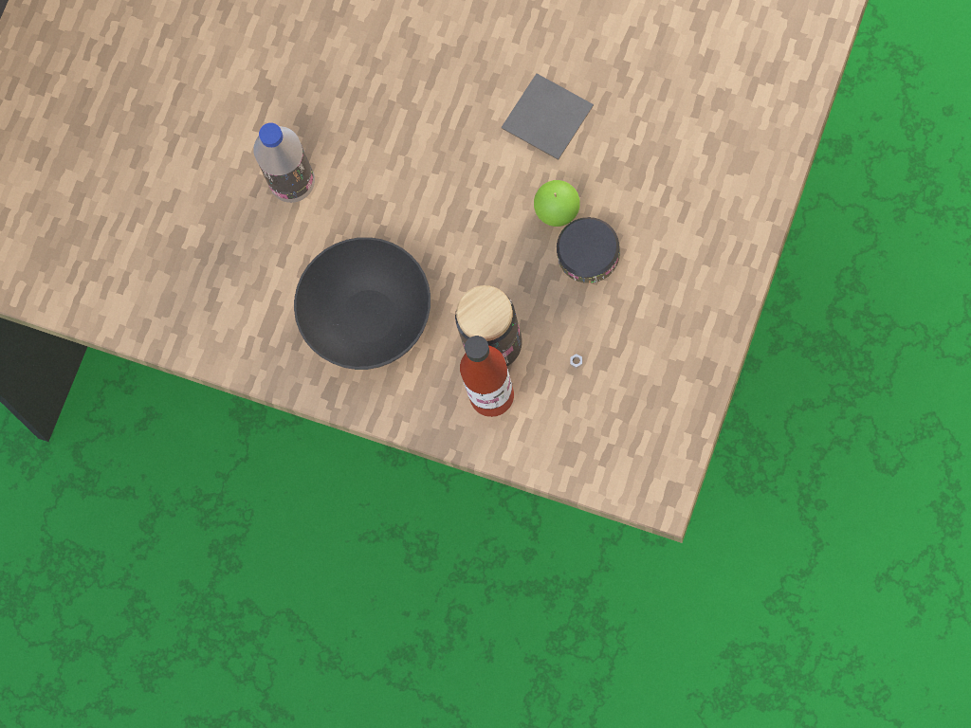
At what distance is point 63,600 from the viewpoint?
4.33m

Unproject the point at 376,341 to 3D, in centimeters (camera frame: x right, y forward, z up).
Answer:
(-14.7, 345.1, 3.0)

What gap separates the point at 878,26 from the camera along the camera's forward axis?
14.713ft

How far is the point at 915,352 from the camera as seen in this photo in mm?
4317

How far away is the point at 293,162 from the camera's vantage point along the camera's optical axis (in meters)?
3.40

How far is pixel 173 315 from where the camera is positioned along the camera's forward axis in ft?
11.45

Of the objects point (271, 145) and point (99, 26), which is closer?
point (271, 145)

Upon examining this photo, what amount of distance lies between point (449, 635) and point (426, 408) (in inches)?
36.11

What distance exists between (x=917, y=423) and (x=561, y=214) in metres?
1.10

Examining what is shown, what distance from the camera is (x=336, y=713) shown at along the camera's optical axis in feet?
13.89

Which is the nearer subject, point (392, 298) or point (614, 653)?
point (392, 298)

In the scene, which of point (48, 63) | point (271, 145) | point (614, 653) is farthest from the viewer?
point (614, 653)

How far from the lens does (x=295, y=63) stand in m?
3.58

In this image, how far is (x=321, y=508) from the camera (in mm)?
4331

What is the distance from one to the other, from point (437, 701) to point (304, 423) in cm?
53.5

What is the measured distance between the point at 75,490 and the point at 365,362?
1.12 meters

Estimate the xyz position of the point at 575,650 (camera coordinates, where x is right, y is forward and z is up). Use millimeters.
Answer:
(148, 4227, -475)
